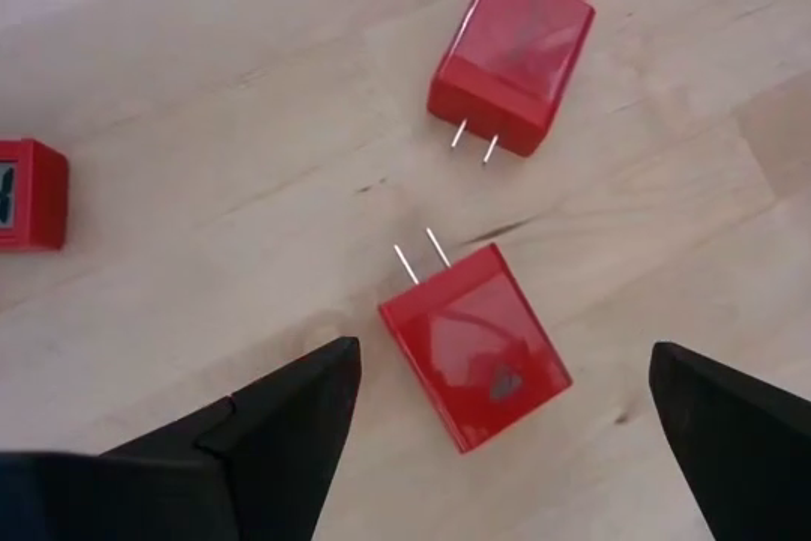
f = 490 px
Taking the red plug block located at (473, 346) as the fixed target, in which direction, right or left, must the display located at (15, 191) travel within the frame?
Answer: right
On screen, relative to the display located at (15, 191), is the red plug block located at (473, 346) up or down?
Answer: down
